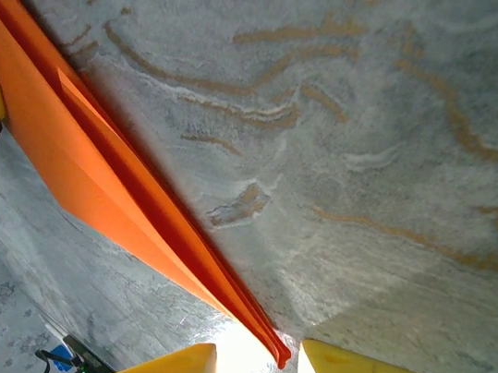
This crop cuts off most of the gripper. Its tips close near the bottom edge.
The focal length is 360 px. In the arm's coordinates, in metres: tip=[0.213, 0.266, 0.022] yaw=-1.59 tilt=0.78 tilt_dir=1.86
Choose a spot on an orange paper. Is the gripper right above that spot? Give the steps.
Orange paper: at (82, 156)
Going straight down, the gripper lands at: (276, 341)
Offset right in the image ≈ -0.079 m
Offset up in the image ≈ 0.031 m
Image right, in the arm's axes = (cos(yaw), sin(yaw)) = (cos(-1.59), sin(-1.59)) = (-0.019, -1.000)
Image up, in the arm's axes = (-sin(yaw), cos(yaw)) = (1.000, -0.019)
Move = offset right × image right + offset up × image up = -0.079 × (-0.019, -1.000) + 0.031 × (1.000, -0.019) = (0.033, 0.078) m
New position = tip + move = (0.213, 0.266) + (0.033, 0.078) = (0.246, 0.344) m
Length of the move = √(0.033² + 0.078²) = 0.085 m
Lined up (within 0.02 m)? 0.085 ≥ 0.02, so no
